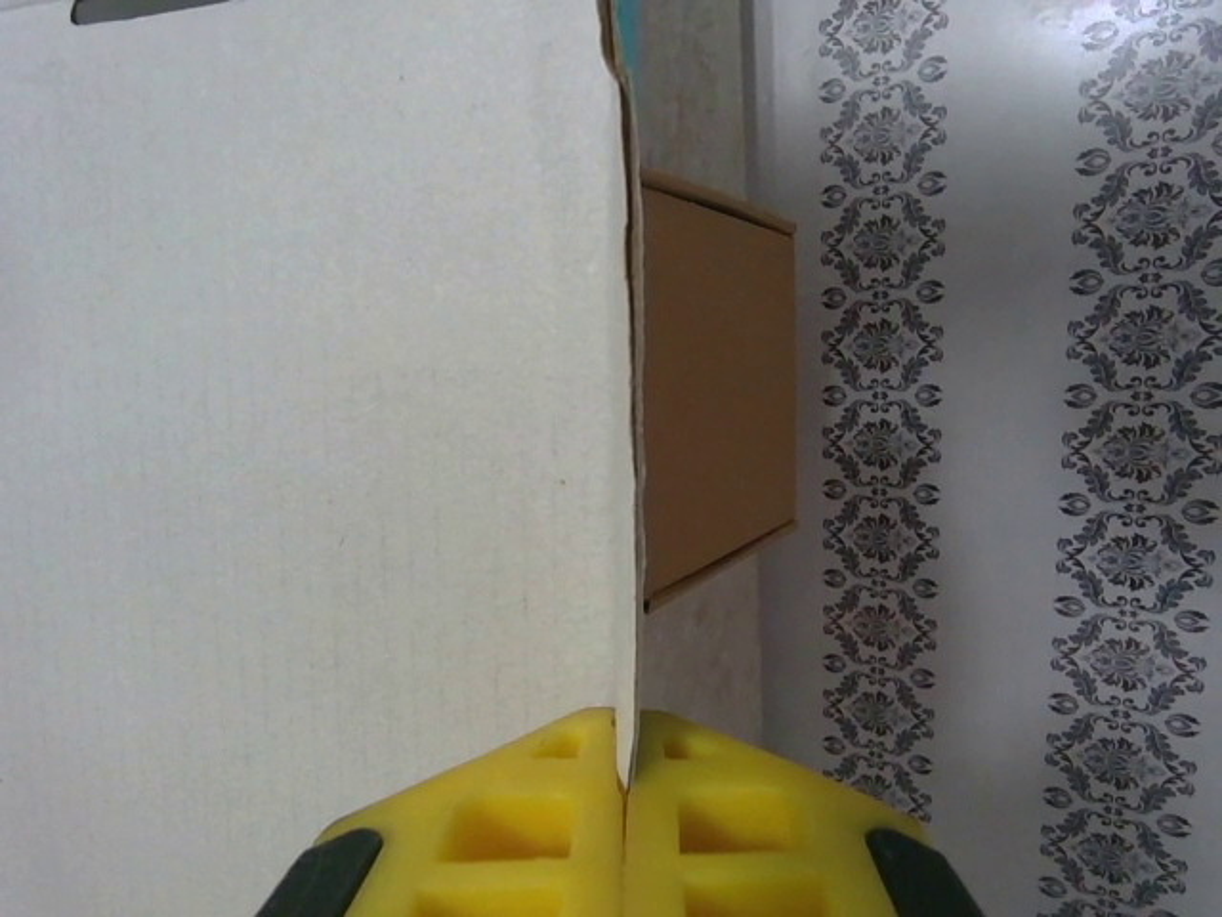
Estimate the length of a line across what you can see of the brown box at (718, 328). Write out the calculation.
True size ≈ 15.1 cm
Opposite edges: (718, 195), (718, 568)
Size in the image = 568 - 195 = 373 px
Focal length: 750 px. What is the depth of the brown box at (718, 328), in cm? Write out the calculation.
Distance from the camera = focal length * true size / size in the image = 750 * 15.1 / 373 = 30.4 cm
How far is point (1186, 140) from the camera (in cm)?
36.0
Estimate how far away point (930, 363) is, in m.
0.437
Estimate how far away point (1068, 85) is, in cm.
38.0
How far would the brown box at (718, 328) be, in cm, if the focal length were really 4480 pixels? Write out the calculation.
Distance from the camera = focal length * true size / size in the image = 4480 * 15.1 / 373 = 181.4 cm
